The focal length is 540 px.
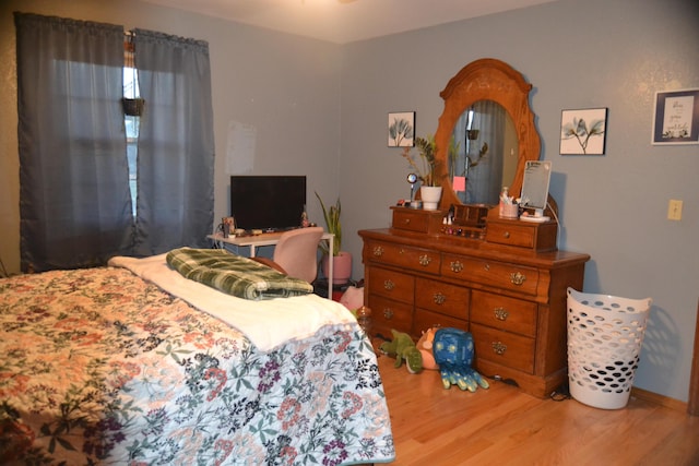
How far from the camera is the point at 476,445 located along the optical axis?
254 cm

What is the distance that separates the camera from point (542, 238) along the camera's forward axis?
10.4 feet

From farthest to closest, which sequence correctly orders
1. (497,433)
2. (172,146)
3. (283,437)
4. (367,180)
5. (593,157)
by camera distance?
(367,180) → (172,146) → (593,157) → (497,433) → (283,437)

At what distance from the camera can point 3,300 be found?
82.1 inches

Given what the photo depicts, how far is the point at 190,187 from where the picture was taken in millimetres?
4043

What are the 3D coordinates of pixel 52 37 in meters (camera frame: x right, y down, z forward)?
(-1.84, -1.22, 3.36)

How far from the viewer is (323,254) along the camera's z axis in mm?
4848

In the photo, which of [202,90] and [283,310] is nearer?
[283,310]

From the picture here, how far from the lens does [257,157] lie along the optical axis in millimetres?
4453

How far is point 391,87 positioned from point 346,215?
1.20 metres

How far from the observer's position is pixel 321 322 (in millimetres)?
1930

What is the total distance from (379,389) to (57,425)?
109 cm

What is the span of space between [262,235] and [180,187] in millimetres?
701

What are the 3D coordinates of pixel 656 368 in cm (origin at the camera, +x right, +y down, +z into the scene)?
(173, 76, 304)

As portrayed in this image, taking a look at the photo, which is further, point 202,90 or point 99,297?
point 202,90

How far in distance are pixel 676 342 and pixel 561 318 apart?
60 centimetres

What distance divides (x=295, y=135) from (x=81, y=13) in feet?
5.99

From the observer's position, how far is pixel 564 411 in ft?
9.52

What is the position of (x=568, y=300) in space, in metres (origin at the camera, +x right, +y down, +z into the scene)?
(1.23, 0.38, 3.03)

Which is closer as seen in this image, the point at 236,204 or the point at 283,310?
the point at 283,310

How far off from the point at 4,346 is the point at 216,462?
733 mm

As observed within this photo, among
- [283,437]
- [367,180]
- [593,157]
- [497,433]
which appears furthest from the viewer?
[367,180]

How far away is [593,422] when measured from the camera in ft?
9.15
